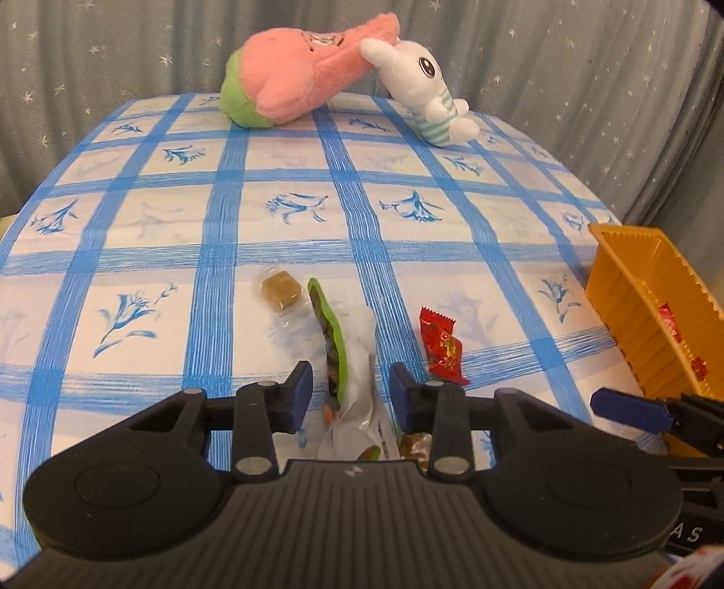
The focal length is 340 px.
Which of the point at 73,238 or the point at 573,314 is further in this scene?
the point at 573,314

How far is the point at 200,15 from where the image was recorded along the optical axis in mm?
405

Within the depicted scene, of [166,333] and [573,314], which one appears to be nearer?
[166,333]

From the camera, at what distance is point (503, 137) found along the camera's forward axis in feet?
1.77

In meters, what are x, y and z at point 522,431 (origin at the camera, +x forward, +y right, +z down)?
(0.068, 0.040, 0.034)

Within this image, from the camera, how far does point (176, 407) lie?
0.08m

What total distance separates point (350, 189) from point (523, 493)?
0.30m

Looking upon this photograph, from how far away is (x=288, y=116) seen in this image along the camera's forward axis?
0.36 meters

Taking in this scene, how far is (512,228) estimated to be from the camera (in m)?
0.32

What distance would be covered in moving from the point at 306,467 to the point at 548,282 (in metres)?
0.29

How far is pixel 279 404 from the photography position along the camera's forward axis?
0.10 metres

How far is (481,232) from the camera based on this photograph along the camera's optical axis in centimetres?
30.6

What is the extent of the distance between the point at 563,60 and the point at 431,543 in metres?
0.92

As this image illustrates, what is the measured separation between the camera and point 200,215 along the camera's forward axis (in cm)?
25.5

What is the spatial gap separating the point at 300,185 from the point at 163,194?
0.428ft

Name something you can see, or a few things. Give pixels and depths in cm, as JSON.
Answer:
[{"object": "red candy", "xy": [441, 347], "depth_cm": 19.2}, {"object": "checked tablecloth", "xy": [407, 218], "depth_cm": 29.6}, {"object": "brown cube candy", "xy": [281, 290], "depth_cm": 20.9}, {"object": "orange tray", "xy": [634, 290], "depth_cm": 20.5}, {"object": "white rabbit plush", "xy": [426, 91], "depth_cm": 35.1}, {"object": "pink plush", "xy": [294, 77], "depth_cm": 31.1}]

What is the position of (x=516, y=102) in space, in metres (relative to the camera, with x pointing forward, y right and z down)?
(0.670, 0.399, -0.451)

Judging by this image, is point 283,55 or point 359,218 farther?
point 283,55
